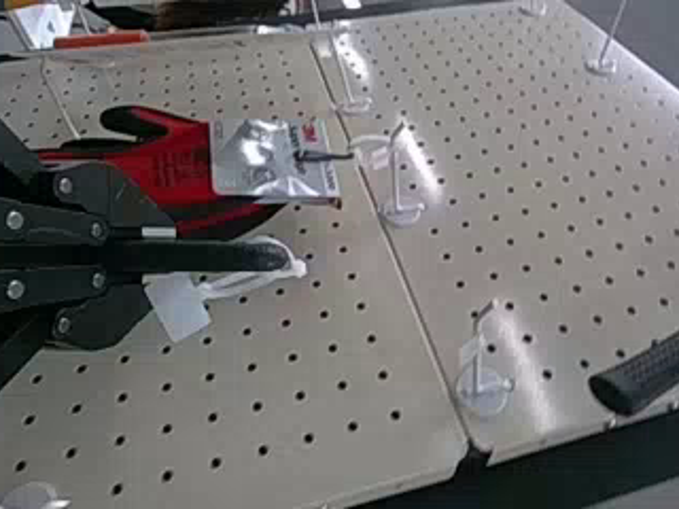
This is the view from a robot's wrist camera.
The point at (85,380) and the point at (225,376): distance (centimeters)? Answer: 9.6 cm
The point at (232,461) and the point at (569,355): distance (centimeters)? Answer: 23.9 cm
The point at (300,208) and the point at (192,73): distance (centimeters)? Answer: 28.0 cm
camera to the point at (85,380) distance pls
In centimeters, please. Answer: 32.4 cm
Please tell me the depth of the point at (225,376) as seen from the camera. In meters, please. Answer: 0.323 m
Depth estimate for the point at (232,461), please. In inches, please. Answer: 11.3 in
